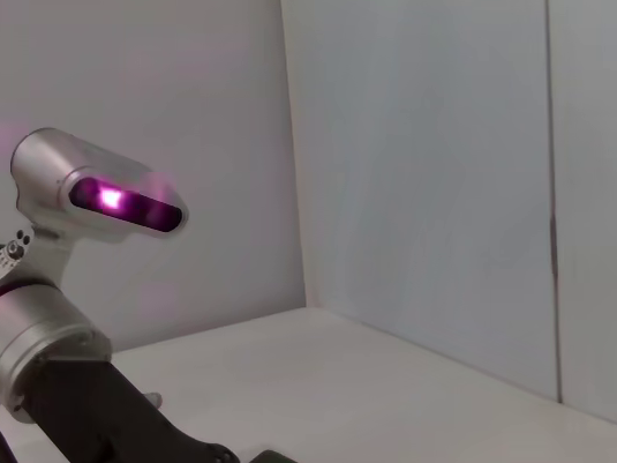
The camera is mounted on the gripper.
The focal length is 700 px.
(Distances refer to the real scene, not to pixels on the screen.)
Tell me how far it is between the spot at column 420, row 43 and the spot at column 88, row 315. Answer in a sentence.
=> They're about 44.3 centimeters apart.
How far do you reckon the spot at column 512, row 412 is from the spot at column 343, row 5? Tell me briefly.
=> About 42.7 centimeters apart.
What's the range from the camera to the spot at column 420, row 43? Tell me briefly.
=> Depth: 62.1 centimeters.
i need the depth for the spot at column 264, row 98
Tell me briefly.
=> 82.4 centimeters, roughly.
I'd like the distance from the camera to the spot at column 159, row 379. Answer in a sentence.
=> I'd say 67.8 centimeters.
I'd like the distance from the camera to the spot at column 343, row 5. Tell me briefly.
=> 71.4 centimeters or so.
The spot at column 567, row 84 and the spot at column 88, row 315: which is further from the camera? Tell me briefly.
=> The spot at column 88, row 315, by depth.
